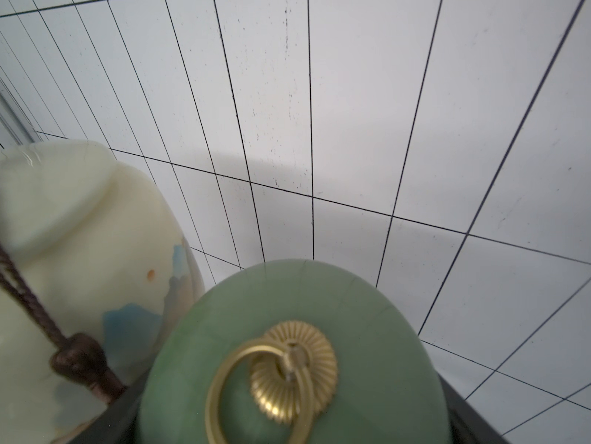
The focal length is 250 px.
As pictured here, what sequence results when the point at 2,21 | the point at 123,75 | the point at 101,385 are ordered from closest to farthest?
1. the point at 101,385
2. the point at 123,75
3. the point at 2,21

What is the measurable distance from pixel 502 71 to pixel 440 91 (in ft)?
0.10

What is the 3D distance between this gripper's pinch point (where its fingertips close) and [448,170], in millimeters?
175

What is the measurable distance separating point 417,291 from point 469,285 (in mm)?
48

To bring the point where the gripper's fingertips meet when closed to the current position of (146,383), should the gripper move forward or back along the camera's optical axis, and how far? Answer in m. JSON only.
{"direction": "back", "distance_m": 0.025}

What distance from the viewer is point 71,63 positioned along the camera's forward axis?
30.5 cm

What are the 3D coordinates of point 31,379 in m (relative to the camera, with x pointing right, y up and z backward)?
(-0.081, -0.045, -0.075)

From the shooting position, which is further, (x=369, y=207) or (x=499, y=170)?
(x=369, y=207)

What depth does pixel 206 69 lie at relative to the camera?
0.772ft

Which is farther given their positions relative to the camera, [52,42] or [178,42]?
[52,42]

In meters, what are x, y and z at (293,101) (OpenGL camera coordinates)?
(-0.002, 0.102, -0.225)

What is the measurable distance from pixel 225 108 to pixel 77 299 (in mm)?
219

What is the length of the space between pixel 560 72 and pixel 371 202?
141 millimetres

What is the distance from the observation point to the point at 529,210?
0.572 ft

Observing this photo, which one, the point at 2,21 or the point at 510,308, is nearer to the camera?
the point at 510,308

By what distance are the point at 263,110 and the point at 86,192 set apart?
7.17 inches

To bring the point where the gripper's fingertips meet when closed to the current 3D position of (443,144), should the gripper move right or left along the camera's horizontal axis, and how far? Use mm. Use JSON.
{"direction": "right", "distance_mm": 110}

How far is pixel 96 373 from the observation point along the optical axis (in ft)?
0.27

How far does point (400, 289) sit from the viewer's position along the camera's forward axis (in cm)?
27.6

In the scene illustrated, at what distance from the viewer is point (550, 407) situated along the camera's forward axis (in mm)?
254

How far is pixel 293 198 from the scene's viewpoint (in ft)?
0.98

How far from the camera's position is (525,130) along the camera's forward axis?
15.5 cm

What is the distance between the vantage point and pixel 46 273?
7.7cm

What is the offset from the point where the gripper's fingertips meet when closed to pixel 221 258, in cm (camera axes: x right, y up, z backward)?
(-13.8, -1.1, -36.4)

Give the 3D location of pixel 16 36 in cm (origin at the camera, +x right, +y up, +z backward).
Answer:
(-36.9, 22.8, -32.2)

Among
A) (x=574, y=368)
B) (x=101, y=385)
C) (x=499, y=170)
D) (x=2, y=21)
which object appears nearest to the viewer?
(x=101, y=385)
